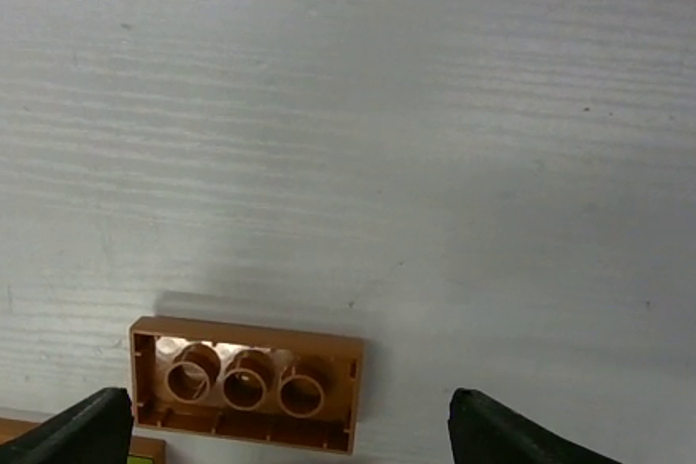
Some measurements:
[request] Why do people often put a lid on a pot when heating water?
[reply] A lid keeps heat in, so the water boils sooner.
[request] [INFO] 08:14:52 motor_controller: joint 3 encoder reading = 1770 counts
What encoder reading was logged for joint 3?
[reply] 1770 counts
[request] From the fingertips, how far forward (along the gripper axis) is the overturned brown brick at x=247, y=385 in mm?
[reply] about 19 millimeters
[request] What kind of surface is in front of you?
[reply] It is a pale grey surface with a wood-grain look.
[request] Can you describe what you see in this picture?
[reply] An upside-down brown toy brick lies on a pale grey surface between two dark gripper fingers, with part of another brown object at the lower left edge.
[request] Is the pointing axis of your fingers within 10 millimeters of the overturned brown brick at x=247, y=385? Return a boolean.
[reply] false
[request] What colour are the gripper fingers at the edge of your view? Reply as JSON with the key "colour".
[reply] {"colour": "black"}
